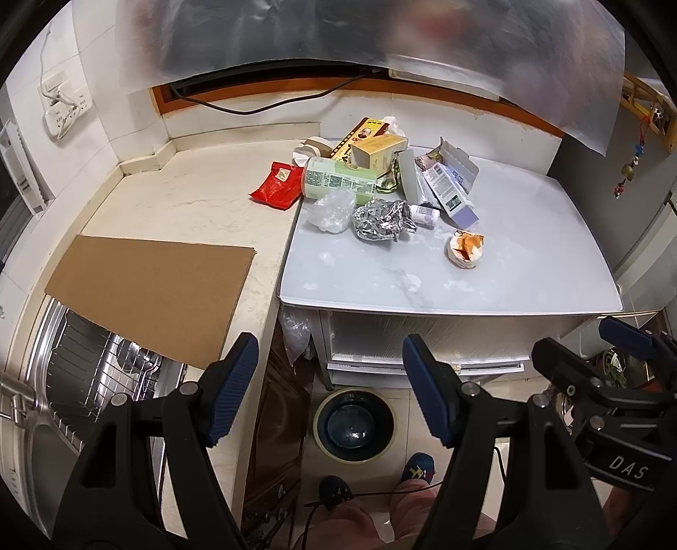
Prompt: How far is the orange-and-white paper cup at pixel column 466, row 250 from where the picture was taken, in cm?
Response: 31.5 centimeters

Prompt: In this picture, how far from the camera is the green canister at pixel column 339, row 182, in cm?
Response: 36.1 centimeters

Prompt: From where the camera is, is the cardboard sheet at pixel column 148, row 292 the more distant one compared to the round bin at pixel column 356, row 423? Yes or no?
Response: no

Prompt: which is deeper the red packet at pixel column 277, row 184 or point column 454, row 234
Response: the red packet at pixel column 277, row 184

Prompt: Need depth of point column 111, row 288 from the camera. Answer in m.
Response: 0.311 meters

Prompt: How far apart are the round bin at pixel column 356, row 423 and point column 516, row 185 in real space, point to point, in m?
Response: 0.928 meters

